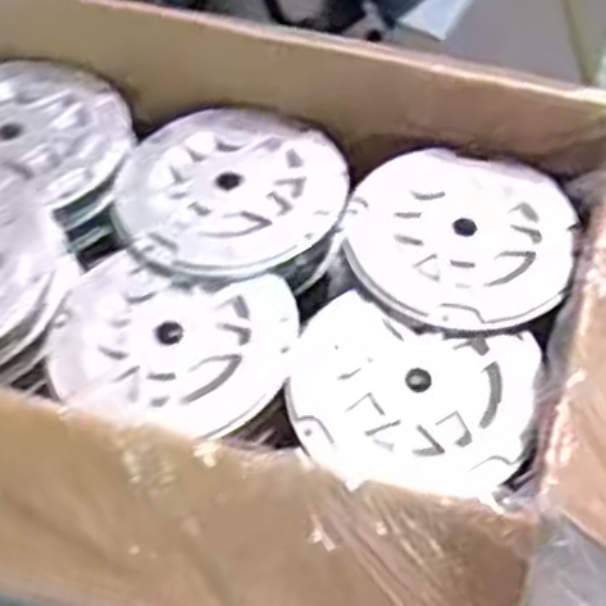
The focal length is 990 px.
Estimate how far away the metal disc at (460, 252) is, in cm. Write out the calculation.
Edges: (342, 237), (578, 237)
Real size ≈ 13.8 cm
Size in the image = 578 - 342 = 236 px
Distance from the camera = focal length · real size / size in the image = 990 · 13.8 / 236 = 57.9 cm
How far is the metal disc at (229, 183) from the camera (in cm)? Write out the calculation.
Edges: (112, 194), (349, 194)
Real size ≈ 14.5 cm
Size in the image = 349 - 112 = 237 px
Distance from the camera = focal length · real size / size in the image = 990 · 14.5 / 237 = 60.6 cm
